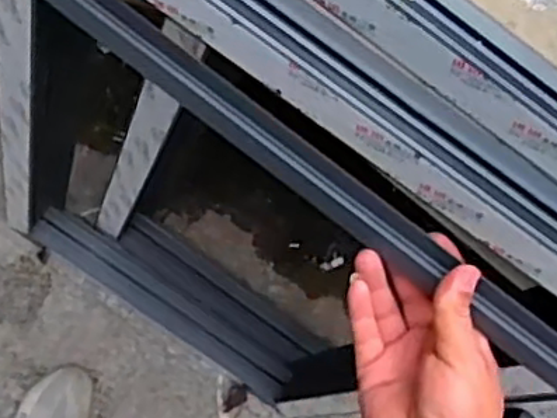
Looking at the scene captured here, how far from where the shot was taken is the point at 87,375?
4.378 ft

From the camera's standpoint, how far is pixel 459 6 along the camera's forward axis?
562mm

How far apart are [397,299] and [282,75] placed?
17.8 cm

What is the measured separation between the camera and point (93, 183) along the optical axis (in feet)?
4.525

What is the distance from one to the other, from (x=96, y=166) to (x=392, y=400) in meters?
0.940

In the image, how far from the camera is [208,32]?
54.5cm

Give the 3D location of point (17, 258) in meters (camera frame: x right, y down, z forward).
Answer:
(-0.436, 0.083, 1.341)

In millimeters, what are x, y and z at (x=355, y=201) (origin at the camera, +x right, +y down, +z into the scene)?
(52, -4, 575)

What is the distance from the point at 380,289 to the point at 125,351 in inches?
33.98

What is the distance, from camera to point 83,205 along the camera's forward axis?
1373 mm

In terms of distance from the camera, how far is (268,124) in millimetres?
583

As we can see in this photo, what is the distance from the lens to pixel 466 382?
51.5 cm

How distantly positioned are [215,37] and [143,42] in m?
0.071

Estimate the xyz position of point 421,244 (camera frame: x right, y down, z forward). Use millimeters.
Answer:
(94, 25, 562)

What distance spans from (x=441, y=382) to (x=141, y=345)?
919 millimetres

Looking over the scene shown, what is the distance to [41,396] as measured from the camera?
4.214ft

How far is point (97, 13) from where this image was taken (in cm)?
58.7
